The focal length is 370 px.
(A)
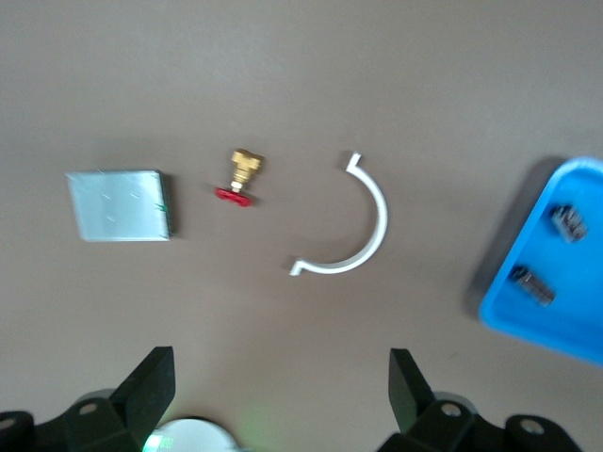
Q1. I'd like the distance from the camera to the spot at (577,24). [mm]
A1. 444mm

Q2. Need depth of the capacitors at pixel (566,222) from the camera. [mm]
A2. 488mm

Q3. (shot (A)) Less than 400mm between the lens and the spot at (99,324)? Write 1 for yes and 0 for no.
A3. 0

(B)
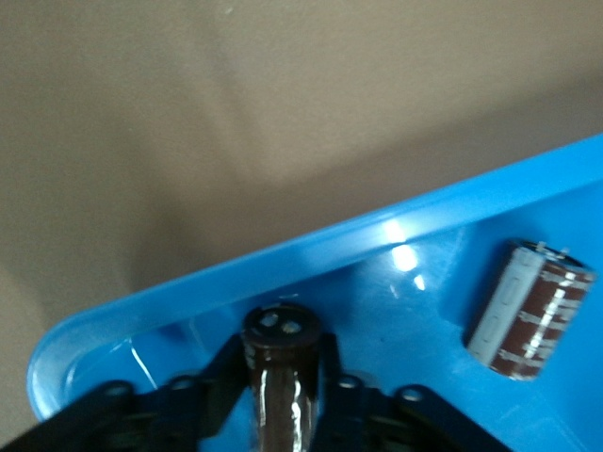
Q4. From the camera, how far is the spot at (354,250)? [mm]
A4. 103mm

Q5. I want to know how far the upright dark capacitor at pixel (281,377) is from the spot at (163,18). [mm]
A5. 125mm

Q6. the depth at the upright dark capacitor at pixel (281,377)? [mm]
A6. 128mm

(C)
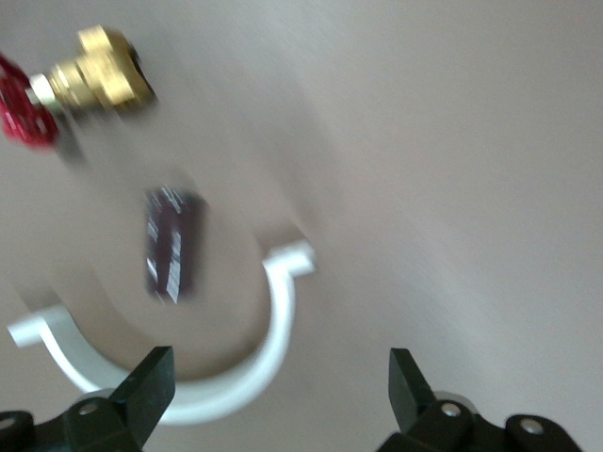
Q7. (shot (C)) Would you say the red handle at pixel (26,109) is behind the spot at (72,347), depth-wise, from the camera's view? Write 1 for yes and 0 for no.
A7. 0

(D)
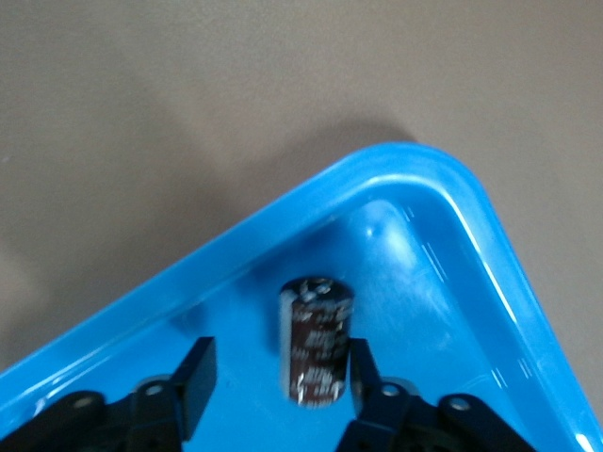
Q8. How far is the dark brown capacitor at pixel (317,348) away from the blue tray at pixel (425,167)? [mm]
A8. 76mm

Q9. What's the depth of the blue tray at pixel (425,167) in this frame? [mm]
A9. 117mm

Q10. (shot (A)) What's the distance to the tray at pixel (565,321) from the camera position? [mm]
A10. 559mm

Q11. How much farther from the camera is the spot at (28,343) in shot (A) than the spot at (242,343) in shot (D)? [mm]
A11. 472mm

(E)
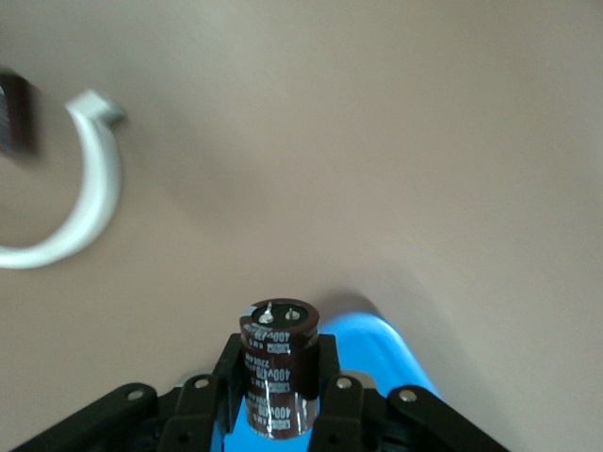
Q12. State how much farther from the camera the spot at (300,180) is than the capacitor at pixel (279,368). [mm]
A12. 184mm

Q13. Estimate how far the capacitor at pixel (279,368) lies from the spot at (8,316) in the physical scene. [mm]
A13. 328mm

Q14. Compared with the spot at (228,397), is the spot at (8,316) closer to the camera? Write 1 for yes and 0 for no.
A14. 0

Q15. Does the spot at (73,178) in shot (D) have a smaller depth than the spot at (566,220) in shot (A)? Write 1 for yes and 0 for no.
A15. 1

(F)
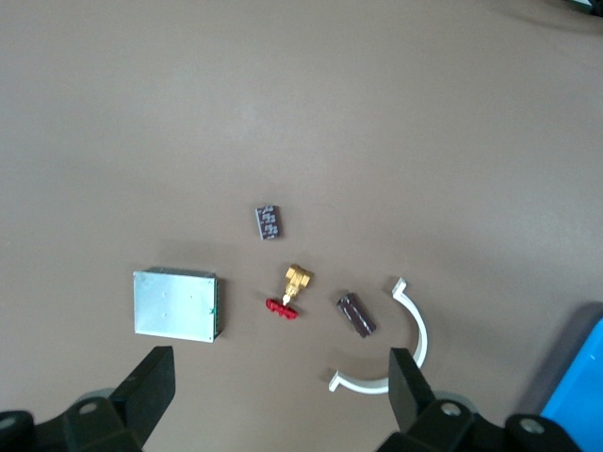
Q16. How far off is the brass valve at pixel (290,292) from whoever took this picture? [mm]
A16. 531mm

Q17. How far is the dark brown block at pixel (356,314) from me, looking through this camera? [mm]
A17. 528mm

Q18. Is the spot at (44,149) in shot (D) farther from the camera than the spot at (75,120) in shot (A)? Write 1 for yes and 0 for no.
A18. 0

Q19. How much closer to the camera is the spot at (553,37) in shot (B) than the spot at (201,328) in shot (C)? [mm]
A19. 130mm

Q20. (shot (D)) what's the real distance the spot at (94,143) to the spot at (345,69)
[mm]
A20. 104mm

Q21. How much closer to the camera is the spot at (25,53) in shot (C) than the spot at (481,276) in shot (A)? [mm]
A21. 337mm

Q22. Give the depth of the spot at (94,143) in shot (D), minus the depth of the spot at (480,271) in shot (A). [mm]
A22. -402mm

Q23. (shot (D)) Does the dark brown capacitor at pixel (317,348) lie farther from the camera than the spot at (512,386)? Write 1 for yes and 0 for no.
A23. 0

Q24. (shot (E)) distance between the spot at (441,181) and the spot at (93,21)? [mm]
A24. 313mm

